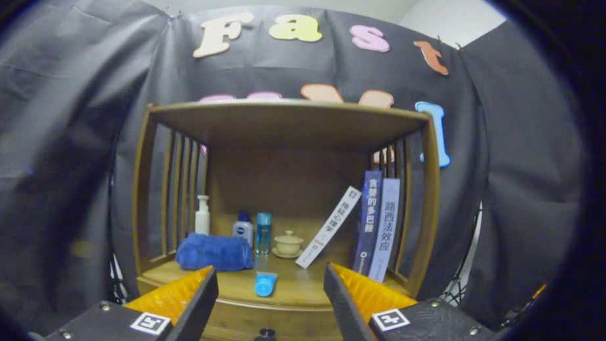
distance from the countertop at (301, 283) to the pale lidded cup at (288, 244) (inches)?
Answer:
6.1 in
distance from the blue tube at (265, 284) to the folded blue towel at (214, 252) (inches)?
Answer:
5.9 in
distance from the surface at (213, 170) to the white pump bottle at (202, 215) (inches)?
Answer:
7.2 in
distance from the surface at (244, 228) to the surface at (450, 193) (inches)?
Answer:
31.6 in
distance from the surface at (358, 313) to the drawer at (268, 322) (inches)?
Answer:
12.0 in
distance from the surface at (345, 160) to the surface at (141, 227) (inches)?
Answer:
23.3 in
